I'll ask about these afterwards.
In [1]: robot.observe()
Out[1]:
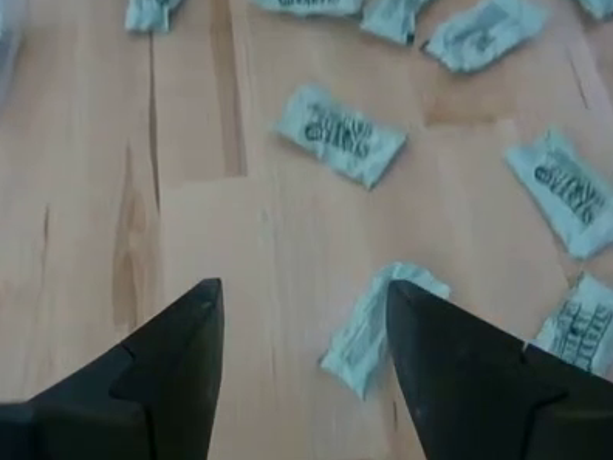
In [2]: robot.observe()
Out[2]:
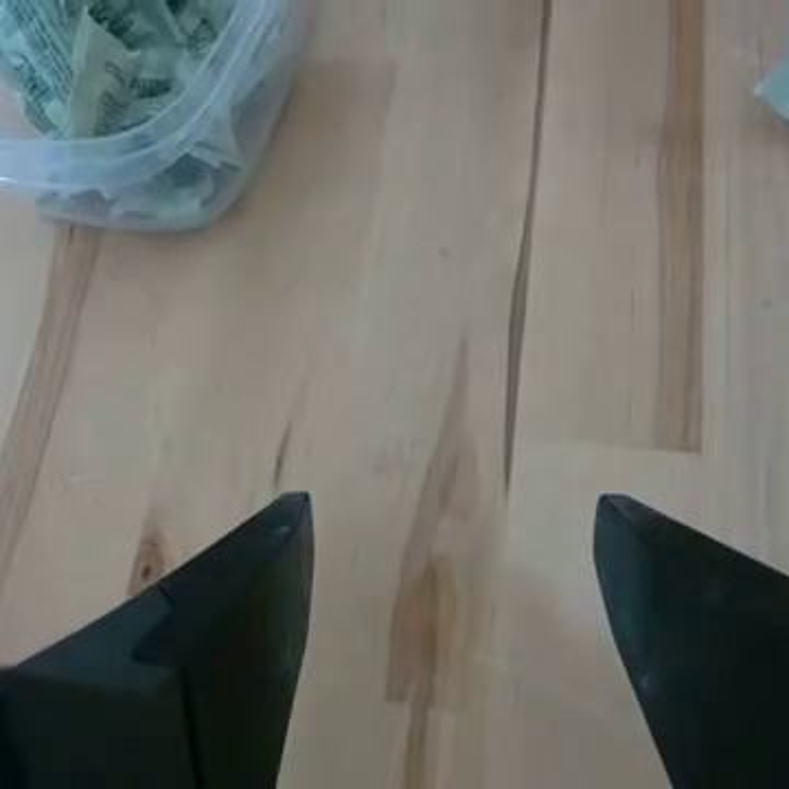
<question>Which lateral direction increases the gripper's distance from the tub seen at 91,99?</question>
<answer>right</answer>
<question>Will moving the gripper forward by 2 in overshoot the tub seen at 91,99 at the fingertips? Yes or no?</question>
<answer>No</answer>
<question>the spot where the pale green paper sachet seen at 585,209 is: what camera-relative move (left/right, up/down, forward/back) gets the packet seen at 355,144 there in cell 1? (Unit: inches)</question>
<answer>right: 3.8, down: 1.2, back: 0.8</answer>
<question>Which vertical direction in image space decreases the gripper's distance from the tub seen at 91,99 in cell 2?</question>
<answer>up</answer>
